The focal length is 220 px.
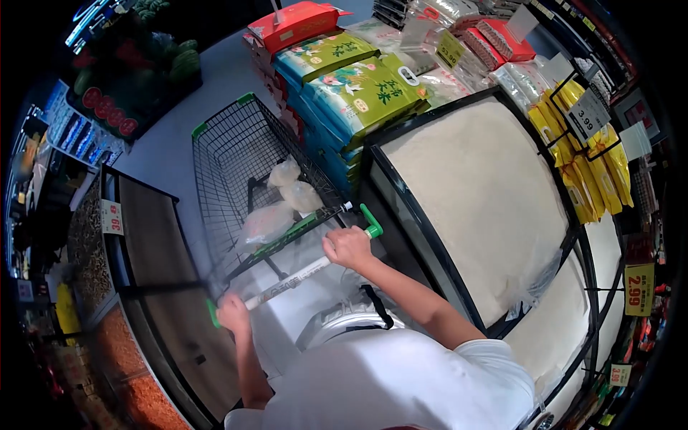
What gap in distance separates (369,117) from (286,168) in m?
0.51

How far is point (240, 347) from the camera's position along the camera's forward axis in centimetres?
43.8

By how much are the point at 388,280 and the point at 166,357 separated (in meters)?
1.22

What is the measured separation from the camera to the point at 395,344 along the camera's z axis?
0.26 m

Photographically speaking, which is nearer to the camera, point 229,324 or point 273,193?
point 229,324

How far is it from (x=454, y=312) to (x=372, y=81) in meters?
0.69

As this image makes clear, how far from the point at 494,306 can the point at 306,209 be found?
935 millimetres

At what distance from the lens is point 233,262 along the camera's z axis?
0.83 meters

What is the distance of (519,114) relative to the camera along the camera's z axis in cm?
71.8

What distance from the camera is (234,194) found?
106.6cm

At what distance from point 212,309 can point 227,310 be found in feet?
0.27

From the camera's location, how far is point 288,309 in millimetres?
1453

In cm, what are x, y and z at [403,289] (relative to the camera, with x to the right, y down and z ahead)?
(12.6, 13.6, 42.8)

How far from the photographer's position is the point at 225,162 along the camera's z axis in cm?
109.6

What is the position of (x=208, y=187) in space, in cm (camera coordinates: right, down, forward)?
(-57.8, -15.4, 82.3)

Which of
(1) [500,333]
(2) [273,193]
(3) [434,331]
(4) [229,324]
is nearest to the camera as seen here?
(3) [434,331]

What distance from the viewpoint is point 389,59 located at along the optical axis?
706mm

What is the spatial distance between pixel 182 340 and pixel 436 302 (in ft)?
4.33

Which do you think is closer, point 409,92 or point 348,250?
point 348,250

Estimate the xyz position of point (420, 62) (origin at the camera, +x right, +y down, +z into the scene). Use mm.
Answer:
(416, -849, 884)

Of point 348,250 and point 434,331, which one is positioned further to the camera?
point 348,250

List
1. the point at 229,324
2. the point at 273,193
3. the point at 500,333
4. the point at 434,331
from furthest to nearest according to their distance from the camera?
the point at 273,193, the point at 500,333, the point at 229,324, the point at 434,331

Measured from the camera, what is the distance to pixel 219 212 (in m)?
0.86
